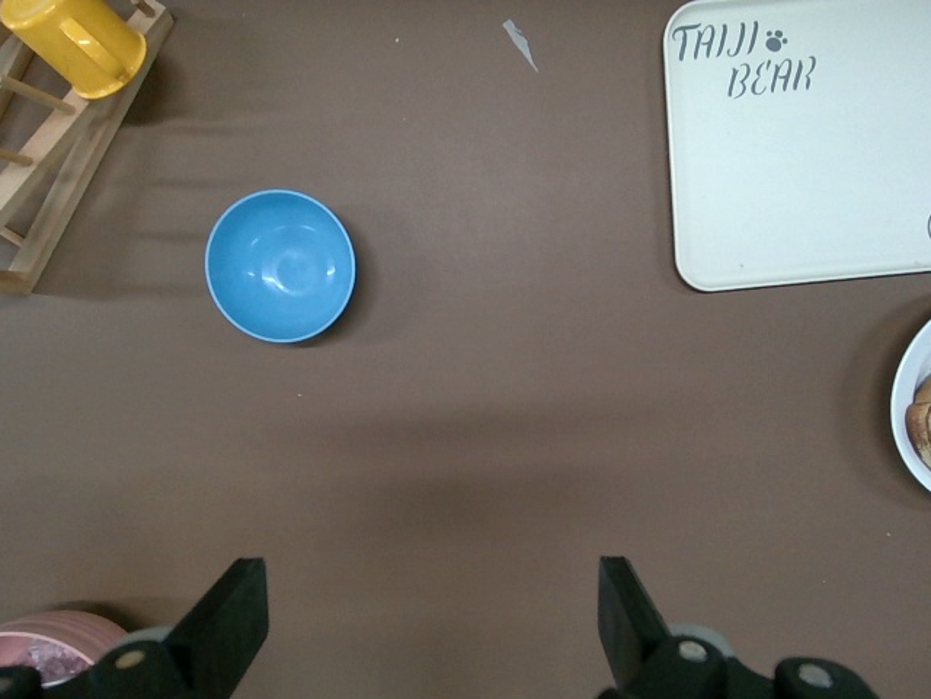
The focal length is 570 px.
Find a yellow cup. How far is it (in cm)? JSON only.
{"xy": [72, 40], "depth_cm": 42.9}
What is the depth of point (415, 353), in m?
0.56
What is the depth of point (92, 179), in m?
0.54
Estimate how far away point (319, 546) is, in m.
0.58
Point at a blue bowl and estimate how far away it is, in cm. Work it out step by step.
Position in the image: (280, 267)
Edges: (225, 211), (335, 321)
Span in the image = sqrt((335 - 225)^2 + (321 - 211)^2) = 156 px
Actual span: about 13.5 cm
Distance = focal length * actual span / span in the image = 570 * 13.5 / 156 = 49.3 cm
